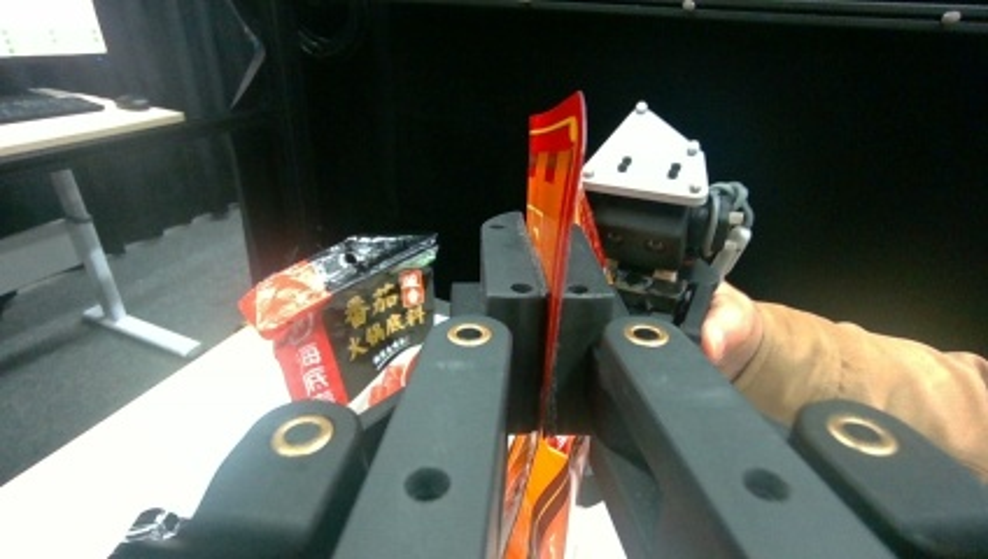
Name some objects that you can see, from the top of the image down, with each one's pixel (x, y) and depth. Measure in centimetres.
- black computer keyboard: [31, 105], 121.0 cm
- white desk: [50, 248], 150.1 cm
- red black food package: [355, 310], 38.2 cm
- white desk: [164, 448], 45.6 cm

